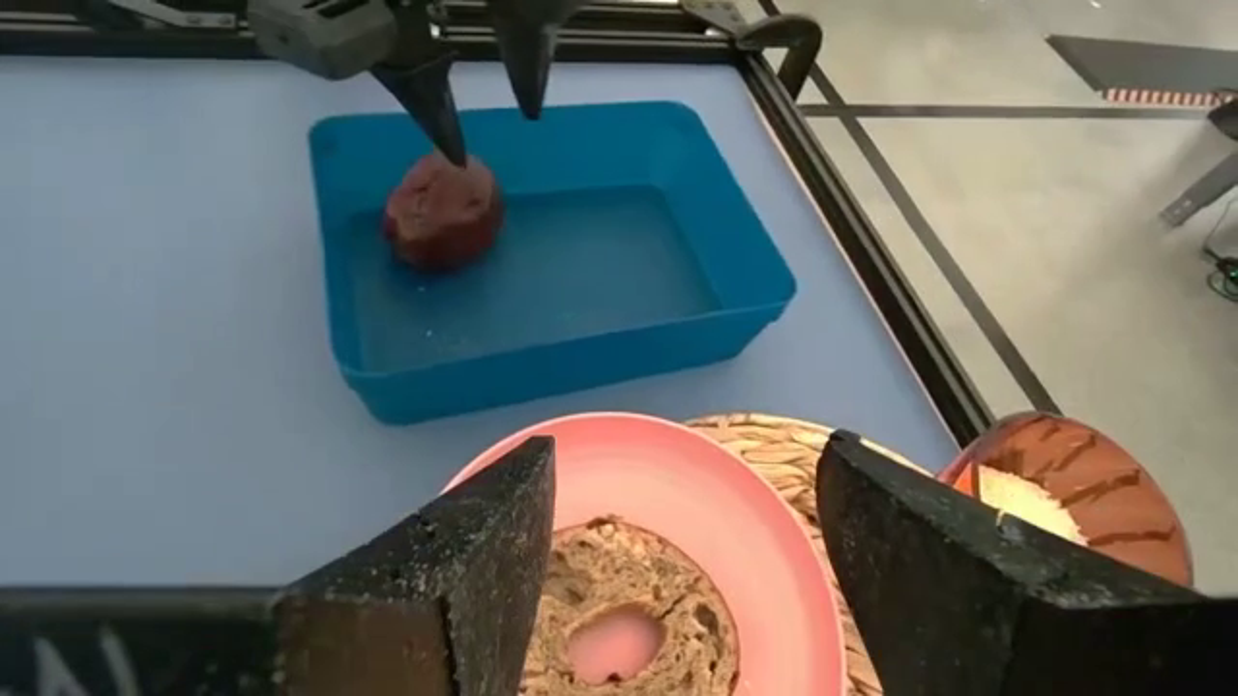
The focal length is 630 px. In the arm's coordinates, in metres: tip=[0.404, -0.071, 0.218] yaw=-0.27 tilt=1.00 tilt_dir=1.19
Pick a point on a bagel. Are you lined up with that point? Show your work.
Bagel: at (619, 600)
Going straight down, the gripper lands at: (572, 658)
Gap right in the image ≈ 0.020 m
Gap up in the image ≈ 0.023 m
Image right, in the arm's axes = (cos(yaw), sin(yaw)) = (cos(-0.27), sin(-0.27)) = (0.964, -0.267)
Image up, in the arm's axes = (-sin(yaw), cos(yaw)) = (0.267, 0.964)
Move = gap right * image right + gap up * image up = 0.020 * (0.964, -0.267) + 0.023 * (0.267, 0.964) = (0.025, 0.017) m
Target = tip + move = (0.404, -0.071) + (0.025, 0.017) = (0.429, -0.054) m
Distance to move = sqrt(0.025^2 + 0.017^2) = 0.030 m
Lined up (within 0.02 m)? 0.030 >= 0.02, so no
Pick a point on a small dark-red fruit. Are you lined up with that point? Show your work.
Small dark-red fruit: at (442, 209)
Going straight down, the gripper lands at: (572, 658)
Gap right in the image ≈ -0.091 m
Gap up in the image ≈ 0.230 m
Image right, in the arm's axes = (cos(yaw), sin(yaw)) = (cos(-0.27), sin(-0.27)) = (0.964, -0.267)
Image up, in the arm's axes = (-sin(yaw), cos(yaw)) = (0.267, 0.964)
Move = gap right * image right + gap up * image up = -0.091 * (0.964, -0.267) + 0.230 * (0.267, 0.964) = (-0.026, 0.246) m
Target = tip + move = (0.404, -0.071) + (-0.026, 0.246) = (0.378, 0.175) m
Distance to move = sqrt((-0.026)^2 + 0.246^2) = 0.247 m
Lined up (within 0.02 m)? 0.247 >= 0.02, so no
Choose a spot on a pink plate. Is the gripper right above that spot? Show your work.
Pink plate: at (745, 511)
Going straight down, the gripper lands at: (572, 658)
Gap right in the image ≈ 0.085 m
Gap up in the image ≈ 0.071 m
Image right, in the arm's axes = (cos(yaw), sin(yaw)) = (cos(-0.27), sin(-0.27)) = (0.964, -0.267)
Image up, in the arm's axes = (-sin(yaw), cos(yaw)) = (0.267, 0.964)
Move = gap right * image right + gap up * image up = 0.085 * (0.964, -0.267) + 0.071 * (0.267, 0.964) = (0.101, 0.046) m
Target = tip + move = (0.404, -0.071) + (0.101, 0.046) = (0.505, -0.025) m
Distance to move = sqrt(0.101^2 + 0.046^2) = 0.111 m
Lined up (within 0.02 m)? 0.111 >= 0.02, so no
